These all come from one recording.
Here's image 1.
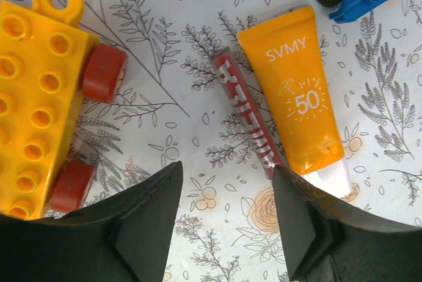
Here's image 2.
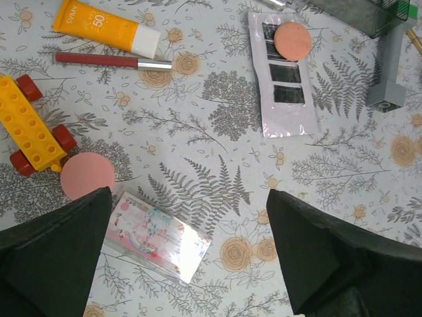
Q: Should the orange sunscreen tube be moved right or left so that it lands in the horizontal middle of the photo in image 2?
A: right
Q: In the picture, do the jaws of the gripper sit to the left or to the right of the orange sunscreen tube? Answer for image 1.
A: left
